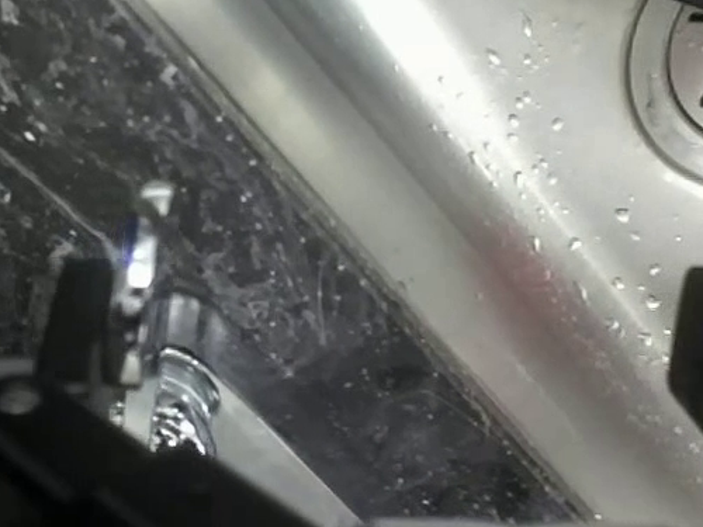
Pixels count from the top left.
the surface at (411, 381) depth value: 27.3 centimetres
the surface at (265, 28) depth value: 30.5 centimetres
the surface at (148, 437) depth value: 23.4 centimetres
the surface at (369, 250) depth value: 26.8 centimetres
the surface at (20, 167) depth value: 23.9 centimetres
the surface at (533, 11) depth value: 36.6 centimetres
